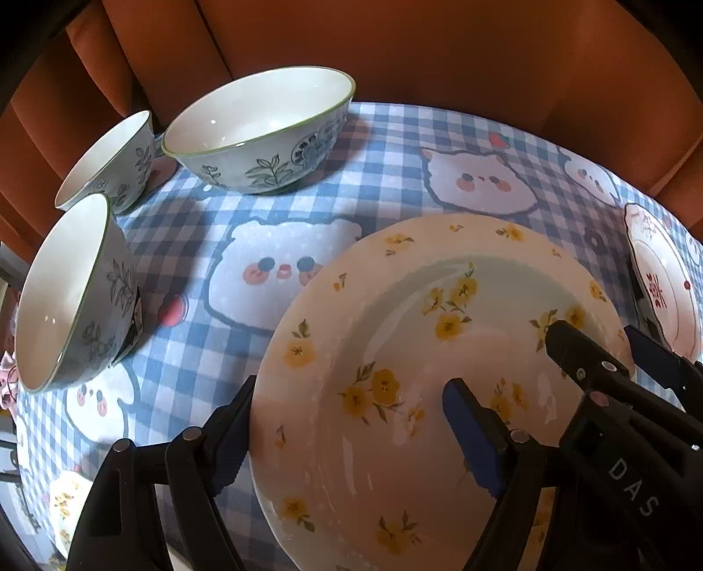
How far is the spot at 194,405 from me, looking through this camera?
124 millimetres
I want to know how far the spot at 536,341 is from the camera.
122 millimetres
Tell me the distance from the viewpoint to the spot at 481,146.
203 millimetres
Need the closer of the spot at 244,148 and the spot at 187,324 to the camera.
the spot at 244,148
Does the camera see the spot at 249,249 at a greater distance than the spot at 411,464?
yes
